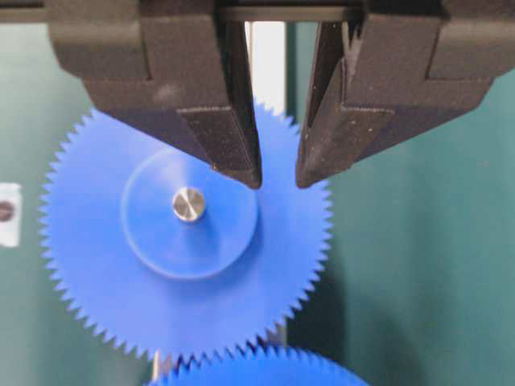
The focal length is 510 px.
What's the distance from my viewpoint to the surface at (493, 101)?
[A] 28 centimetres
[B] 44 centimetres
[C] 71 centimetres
A
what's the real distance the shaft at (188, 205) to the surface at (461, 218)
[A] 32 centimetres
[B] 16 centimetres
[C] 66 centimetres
B
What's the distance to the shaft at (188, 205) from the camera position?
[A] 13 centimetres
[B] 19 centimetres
B
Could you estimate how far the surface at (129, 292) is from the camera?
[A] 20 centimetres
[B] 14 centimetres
A
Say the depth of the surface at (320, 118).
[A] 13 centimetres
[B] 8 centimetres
A
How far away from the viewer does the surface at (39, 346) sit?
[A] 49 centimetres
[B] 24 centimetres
B
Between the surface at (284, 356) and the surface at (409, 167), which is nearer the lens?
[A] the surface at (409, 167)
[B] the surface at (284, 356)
B
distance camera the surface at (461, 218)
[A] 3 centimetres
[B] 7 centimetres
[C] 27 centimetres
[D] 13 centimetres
C
